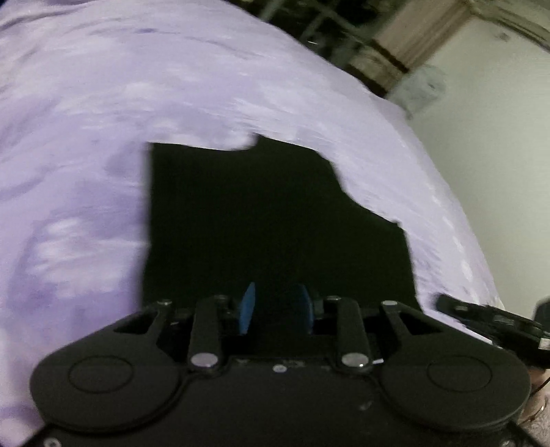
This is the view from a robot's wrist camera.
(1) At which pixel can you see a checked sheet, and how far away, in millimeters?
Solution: I don't see the checked sheet anywhere in the frame.
(2) At which pixel can you see a lavender sheet, and how far away, in millimeters?
Solution: (86, 137), 234 mm
(3) camera to the black garment at pixel (268, 213) distance pls
(Unit: millimeters)
Solution: 334 mm or so.
(4) does the spot at (207, 8) sit further than 500 mm away from the lens
Solution: yes
(5) What's the range from the camera to the spot at (116, 47), in millimeters?
Solution: That's 353 mm.
